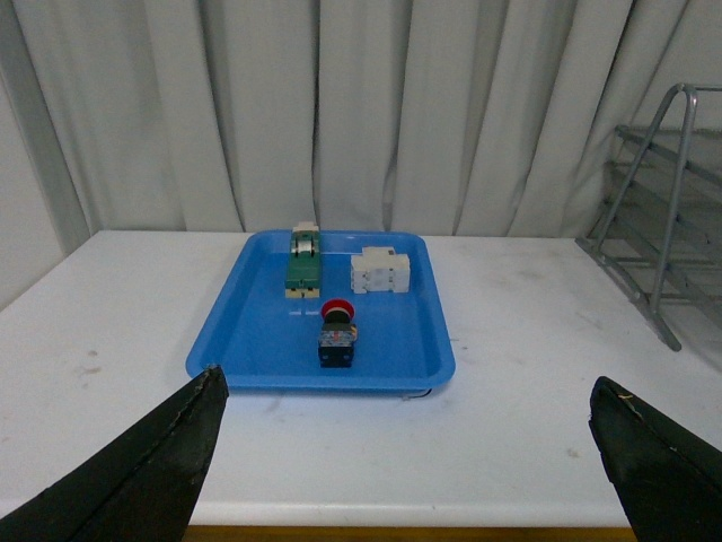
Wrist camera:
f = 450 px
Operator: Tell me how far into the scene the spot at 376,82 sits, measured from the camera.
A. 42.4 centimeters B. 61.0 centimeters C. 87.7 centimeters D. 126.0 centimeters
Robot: B. 61.0 centimeters
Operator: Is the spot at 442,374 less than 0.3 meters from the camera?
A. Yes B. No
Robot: B. No
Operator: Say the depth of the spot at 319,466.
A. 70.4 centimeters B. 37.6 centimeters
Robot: B. 37.6 centimeters
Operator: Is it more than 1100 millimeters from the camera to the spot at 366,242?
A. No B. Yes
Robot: A. No
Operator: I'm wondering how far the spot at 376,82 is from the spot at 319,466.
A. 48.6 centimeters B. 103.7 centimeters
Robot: A. 48.6 centimeters
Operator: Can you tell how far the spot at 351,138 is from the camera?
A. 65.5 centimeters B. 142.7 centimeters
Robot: A. 65.5 centimeters
